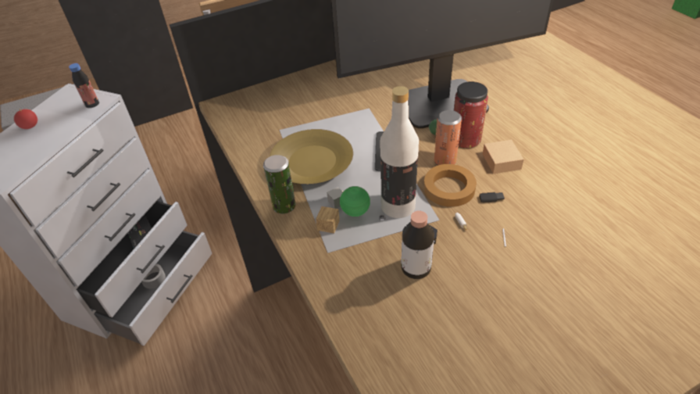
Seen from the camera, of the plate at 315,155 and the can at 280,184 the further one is the plate.
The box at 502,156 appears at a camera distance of 1.21 metres.
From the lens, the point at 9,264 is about 2.33 metres away.
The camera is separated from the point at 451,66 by 1.36 metres.
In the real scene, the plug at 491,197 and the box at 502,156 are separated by 0.12 metres, point to point.
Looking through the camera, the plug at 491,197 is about 1.15 metres away.
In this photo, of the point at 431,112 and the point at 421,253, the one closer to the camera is the point at 421,253.
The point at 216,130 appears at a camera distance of 1.40 metres.
